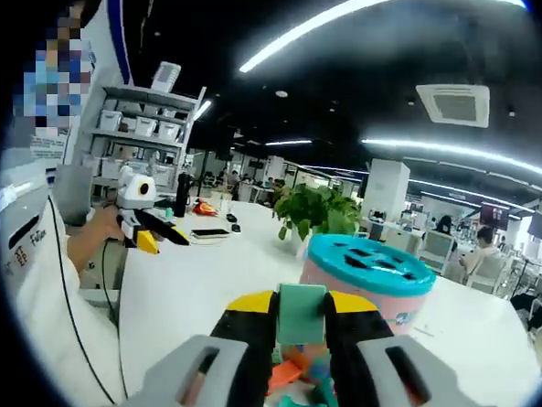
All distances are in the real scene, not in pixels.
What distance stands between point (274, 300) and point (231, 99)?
462.5cm

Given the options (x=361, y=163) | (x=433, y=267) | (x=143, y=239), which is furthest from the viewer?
(x=361, y=163)

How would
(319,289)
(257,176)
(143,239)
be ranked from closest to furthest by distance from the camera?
(319,289) → (143,239) → (257,176)

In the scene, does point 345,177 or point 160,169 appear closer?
point 160,169

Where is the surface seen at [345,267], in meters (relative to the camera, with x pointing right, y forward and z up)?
(0.081, 0.191, -0.071)

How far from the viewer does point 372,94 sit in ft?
7.600

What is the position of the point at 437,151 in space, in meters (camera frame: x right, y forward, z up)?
(3.909, 3.168, 1.294)

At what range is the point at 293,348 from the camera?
0.219 meters

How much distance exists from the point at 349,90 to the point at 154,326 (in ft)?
10.823

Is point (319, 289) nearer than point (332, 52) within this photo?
Yes

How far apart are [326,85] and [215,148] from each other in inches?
78.34

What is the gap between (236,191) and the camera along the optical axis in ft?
22.492

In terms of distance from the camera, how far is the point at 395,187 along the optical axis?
4.683 meters

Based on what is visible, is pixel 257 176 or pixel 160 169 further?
pixel 257 176

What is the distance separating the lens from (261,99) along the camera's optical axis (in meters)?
3.673

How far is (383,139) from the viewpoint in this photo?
3624mm

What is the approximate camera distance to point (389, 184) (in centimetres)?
481.9

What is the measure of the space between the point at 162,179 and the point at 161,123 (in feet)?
2.370

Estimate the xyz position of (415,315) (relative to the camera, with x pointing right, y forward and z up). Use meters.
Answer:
(0.173, 0.156, -0.140)

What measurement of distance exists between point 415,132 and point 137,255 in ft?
13.736

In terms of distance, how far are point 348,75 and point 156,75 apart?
2.596 meters

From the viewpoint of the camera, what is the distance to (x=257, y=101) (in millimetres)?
3780

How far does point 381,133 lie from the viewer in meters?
3.441
